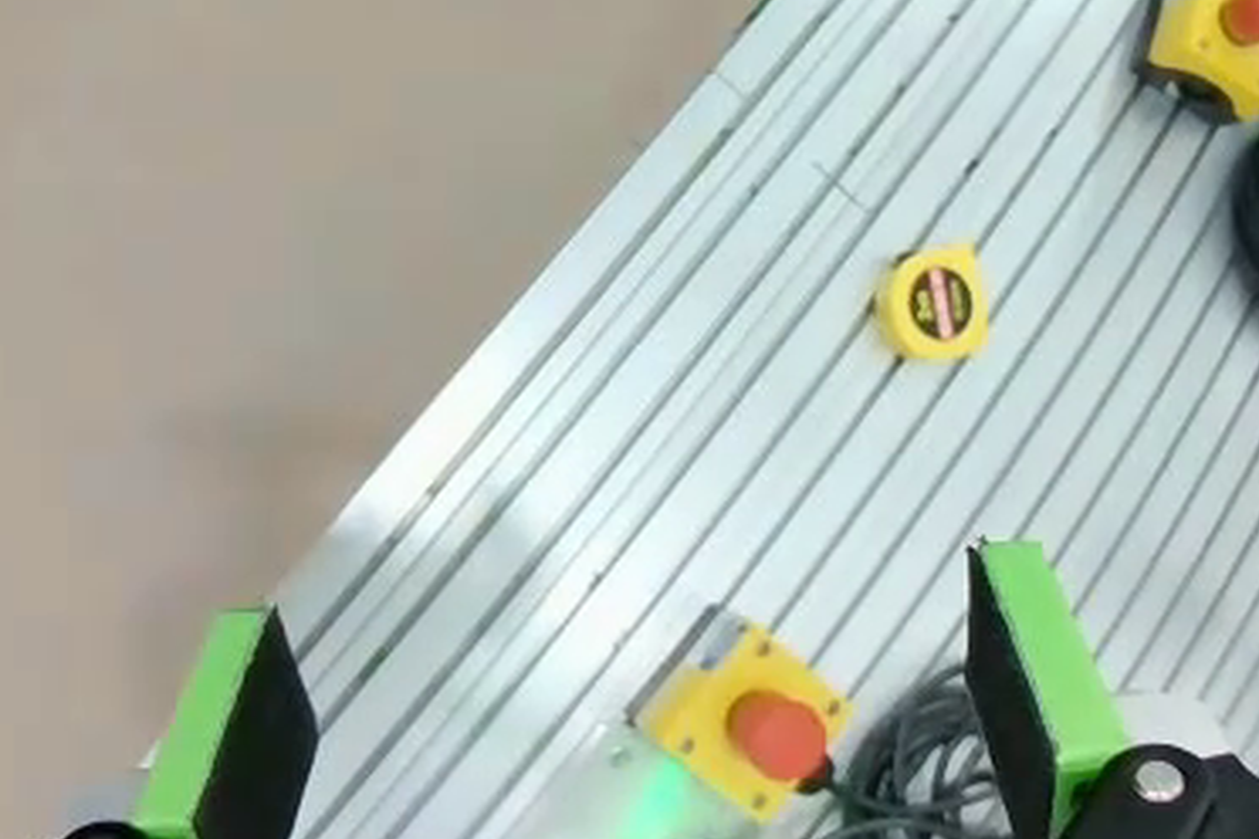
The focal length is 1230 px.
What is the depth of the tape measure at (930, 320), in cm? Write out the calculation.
True size ≈ 5.7 cm
Edge pixels: (930, 252), (930, 360)
Size in the image = 360 − 252 = 108 px
Depth = focal length × true size ÷ size in the image = 1230 × 5.7 ÷ 108 = 64.9 cm
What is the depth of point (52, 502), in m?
0.405
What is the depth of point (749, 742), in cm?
51.0
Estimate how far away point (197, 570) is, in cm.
41.6
